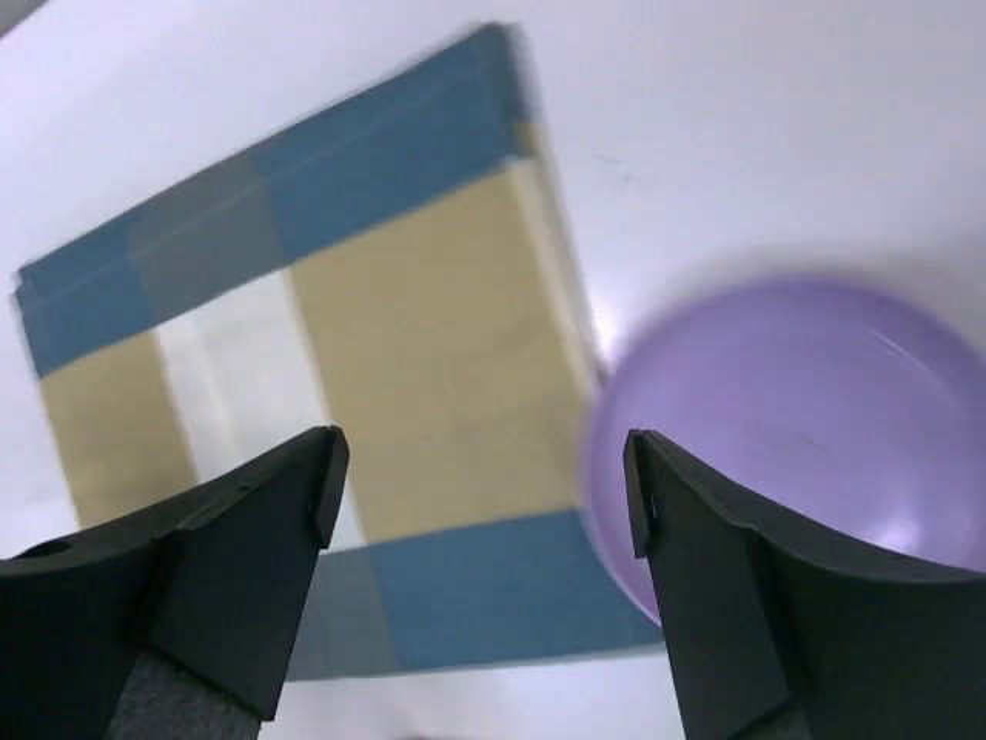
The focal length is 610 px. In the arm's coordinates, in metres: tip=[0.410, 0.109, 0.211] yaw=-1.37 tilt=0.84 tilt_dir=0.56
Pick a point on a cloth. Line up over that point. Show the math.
Cloth: at (361, 273)
Where the gripper would land: (624, 370)
Error right in the picture ≈ -0.169 m
Error up in the picture ≈ 0.053 m
Picture right, in the arm's axes = (cos(yaw), sin(yaw)) = (cos(-1.37), sin(-1.37)) = (0.199, -0.980)
Picture up, in the arm's axes = (-sin(yaw), cos(yaw)) = (0.980, 0.199)
Move = error right · picture right + error up · picture up = -0.169 · (0.199, -0.980) + 0.053 · (0.980, 0.199) = (0.018, 0.176) m
New position = tip + move = (0.410, 0.109) + (0.018, 0.176) = (0.428, 0.285) m
Distance to move = √(0.018² + 0.176²) = 0.177 m
Already lined up (within 0.02 m)? 0.177 ≥ 0.02, so no
